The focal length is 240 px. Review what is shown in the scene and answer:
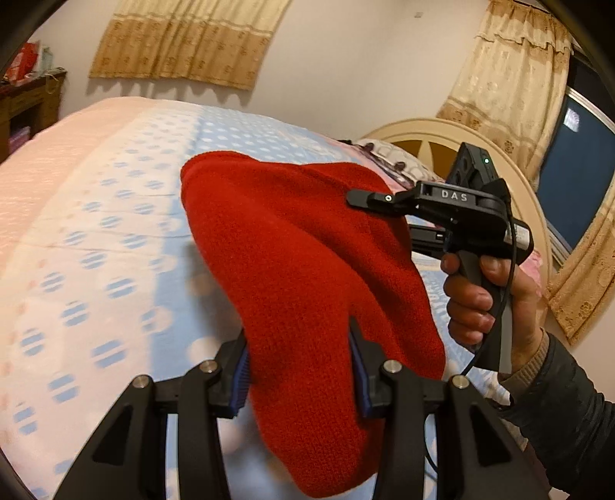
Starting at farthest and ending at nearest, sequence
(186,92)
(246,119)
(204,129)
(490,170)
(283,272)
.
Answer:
(186,92) → (246,119) → (204,129) → (490,170) → (283,272)

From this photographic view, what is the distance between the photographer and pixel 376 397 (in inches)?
2.60

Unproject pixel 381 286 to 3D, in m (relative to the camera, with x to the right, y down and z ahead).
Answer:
(0.056, 0.017, 0.155)

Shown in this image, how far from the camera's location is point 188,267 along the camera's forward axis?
23.8 cm

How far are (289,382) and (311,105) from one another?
241.7cm

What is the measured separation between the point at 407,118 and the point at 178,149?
1.656m

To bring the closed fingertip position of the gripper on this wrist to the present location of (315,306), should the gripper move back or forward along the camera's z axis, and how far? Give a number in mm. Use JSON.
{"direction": "back", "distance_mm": 37}

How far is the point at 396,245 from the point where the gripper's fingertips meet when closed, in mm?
93

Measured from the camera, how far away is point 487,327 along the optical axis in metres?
0.137

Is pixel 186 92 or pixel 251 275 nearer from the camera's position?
pixel 251 275

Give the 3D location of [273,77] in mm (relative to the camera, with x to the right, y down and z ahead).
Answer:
(-242, -1646, 1605)

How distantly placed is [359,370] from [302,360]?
2.2 cm

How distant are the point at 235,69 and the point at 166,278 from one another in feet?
6.686

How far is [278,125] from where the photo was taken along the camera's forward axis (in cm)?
105.1

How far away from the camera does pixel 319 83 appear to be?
1.756 meters

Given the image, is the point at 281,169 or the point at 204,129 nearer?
the point at 281,169

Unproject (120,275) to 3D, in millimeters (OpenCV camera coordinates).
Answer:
(-188, 13, 191)

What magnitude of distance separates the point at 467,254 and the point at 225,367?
0.186m

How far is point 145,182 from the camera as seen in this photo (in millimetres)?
314

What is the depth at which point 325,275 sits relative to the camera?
0.344ft

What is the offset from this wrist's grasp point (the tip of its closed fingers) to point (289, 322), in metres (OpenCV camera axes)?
(-0.004, -0.011, -0.040)

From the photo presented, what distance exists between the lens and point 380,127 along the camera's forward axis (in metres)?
1.601

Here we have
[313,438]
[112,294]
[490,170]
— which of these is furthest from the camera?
[112,294]

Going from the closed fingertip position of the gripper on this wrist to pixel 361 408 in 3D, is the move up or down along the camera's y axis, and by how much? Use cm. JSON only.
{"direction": "down", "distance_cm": 1.8}

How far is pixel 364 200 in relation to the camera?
171 mm

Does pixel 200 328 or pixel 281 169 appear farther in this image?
pixel 200 328

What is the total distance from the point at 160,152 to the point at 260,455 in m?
0.543
